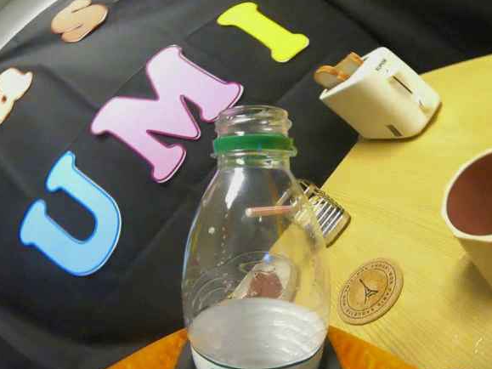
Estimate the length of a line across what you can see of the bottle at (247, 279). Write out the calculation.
Actual span ≈ 5.5 cm
Endpoints: (182, 283), (327, 275)
Apparent span = √((327 − 182)² + (283 − 275)²) = 145 px
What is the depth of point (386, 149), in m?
0.54
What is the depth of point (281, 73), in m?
0.68
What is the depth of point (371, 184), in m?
0.50
